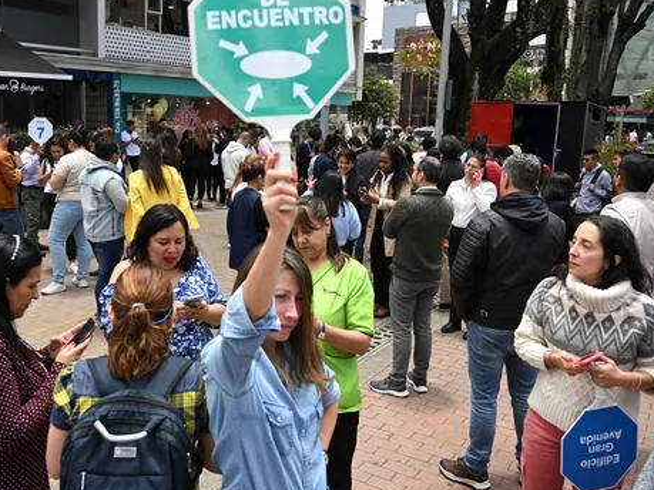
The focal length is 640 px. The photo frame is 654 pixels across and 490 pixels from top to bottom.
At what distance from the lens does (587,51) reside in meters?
16.9

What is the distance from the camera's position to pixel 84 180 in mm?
6271

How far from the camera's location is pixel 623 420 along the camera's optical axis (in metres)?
2.69

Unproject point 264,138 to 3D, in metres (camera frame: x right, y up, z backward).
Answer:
(-1.29, 2.19, -13.14)

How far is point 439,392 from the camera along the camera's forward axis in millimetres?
5369

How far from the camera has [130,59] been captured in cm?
1907

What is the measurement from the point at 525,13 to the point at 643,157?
623 cm

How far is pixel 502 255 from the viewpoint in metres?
3.72

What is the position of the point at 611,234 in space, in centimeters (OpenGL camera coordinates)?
(120, 5, -275)

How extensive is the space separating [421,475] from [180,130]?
57.4 feet

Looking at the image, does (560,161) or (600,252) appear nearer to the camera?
(600,252)

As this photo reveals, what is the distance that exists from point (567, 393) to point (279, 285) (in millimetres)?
1490

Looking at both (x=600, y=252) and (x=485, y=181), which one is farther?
(x=485, y=181)

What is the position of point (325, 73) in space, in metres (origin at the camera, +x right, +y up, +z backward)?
(0.00, 0.45, -1.68)

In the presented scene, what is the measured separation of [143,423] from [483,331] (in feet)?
8.10

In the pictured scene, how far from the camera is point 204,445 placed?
1976 millimetres

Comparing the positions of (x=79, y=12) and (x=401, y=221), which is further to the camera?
(x=79, y=12)

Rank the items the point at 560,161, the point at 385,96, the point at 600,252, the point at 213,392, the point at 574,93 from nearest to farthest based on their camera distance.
the point at 213,392
the point at 600,252
the point at 560,161
the point at 574,93
the point at 385,96

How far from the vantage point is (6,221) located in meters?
7.62

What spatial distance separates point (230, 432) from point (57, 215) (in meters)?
6.19

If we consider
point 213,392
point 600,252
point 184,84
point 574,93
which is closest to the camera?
point 213,392

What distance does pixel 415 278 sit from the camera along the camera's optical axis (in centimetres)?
506

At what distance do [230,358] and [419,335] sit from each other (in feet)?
12.2
